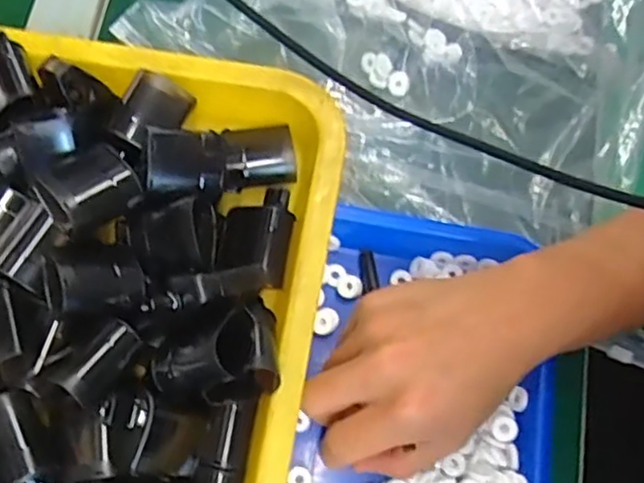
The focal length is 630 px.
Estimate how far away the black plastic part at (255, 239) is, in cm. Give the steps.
Endpoints: (270, 189), (270, 288)
True span ≈ 5.5 cm
Span in pixels = 288 - 189 = 99 px
Distance = focal length * true span / span in pixels = 630 * 5.5 / 99 = 35.0 cm
